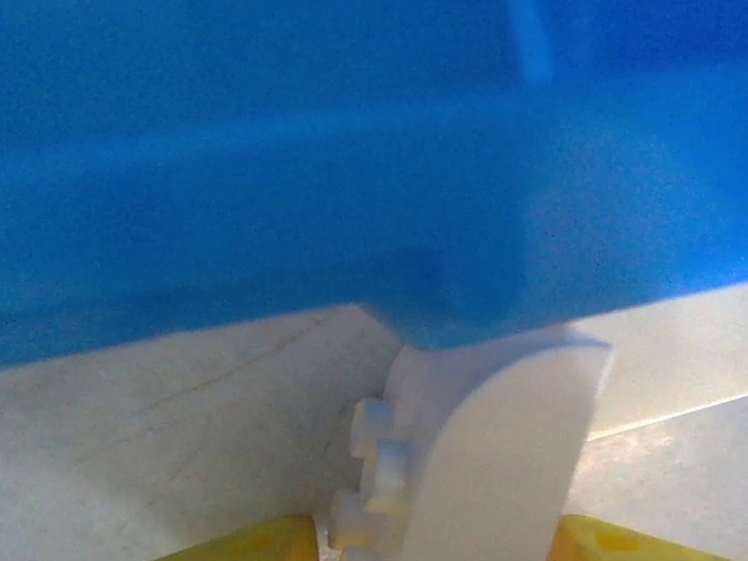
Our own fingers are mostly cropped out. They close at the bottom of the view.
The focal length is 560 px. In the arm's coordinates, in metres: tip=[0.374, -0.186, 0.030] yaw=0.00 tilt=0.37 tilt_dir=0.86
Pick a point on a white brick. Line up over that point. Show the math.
White brick: at (485, 461)
Where the gripper would land: (432, 545)
Error right in the picture ≈ 0.001 m
Error up in the picture ≈ 0.023 m
Picture right, in the arm's axes = (cos(yaw), sin(yaw)) = (cos(0.00), sin(0.00)) = (1.000, 0.000)
Picture up, in the arm's axes = (-sin(yaw), cos(yaw)) = (0.000, 1.000)
Move = error right × picture right + error up × picture up = 0.001 × (1.000, 0.000) + 0.023 × (0.000, 1.000) = (0.001, 0.023) m
Target = tip + move = (0.374, -0.186) + (0.001, 0.023) = (0.375, -0.163) m
Distance to move = √(0.001² + 0.023²) = 0.023 m
Lined up already (within 0.02 m)? 0.023 ≥ 0.02, so no
